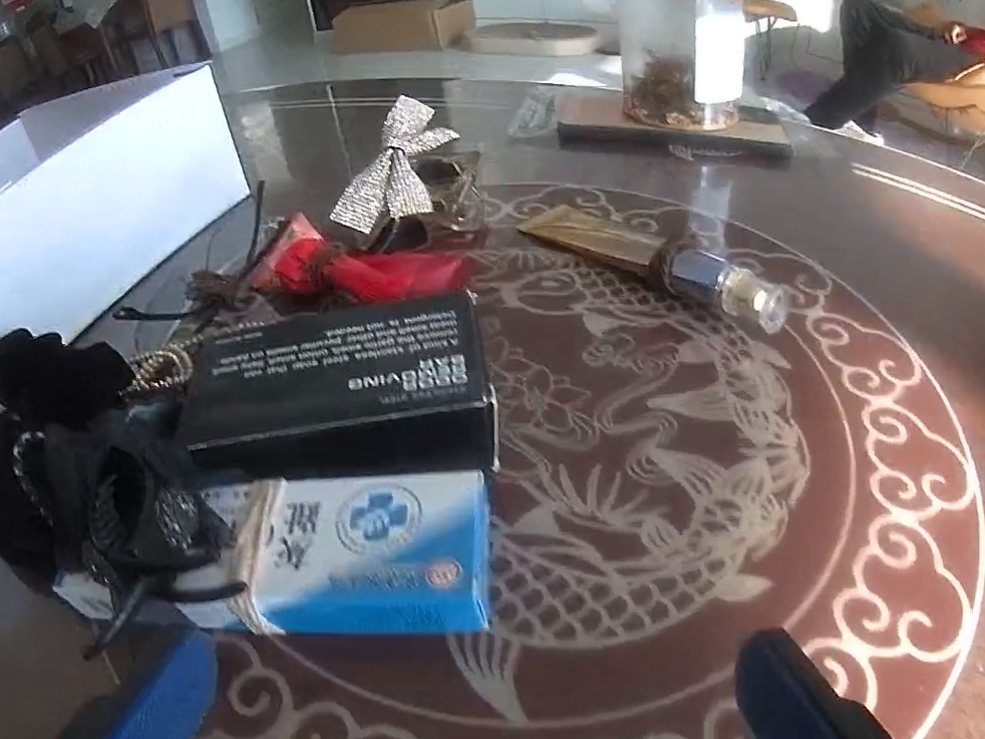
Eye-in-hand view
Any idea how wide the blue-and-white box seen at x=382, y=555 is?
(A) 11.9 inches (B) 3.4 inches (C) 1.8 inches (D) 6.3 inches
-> C
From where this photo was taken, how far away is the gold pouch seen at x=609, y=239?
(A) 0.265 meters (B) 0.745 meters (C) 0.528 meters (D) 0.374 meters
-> A
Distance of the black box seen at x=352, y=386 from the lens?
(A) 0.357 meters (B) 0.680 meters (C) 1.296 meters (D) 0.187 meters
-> D
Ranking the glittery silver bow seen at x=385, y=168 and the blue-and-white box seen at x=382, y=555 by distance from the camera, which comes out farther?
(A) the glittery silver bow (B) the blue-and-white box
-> A
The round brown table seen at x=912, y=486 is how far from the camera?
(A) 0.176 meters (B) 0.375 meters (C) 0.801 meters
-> A
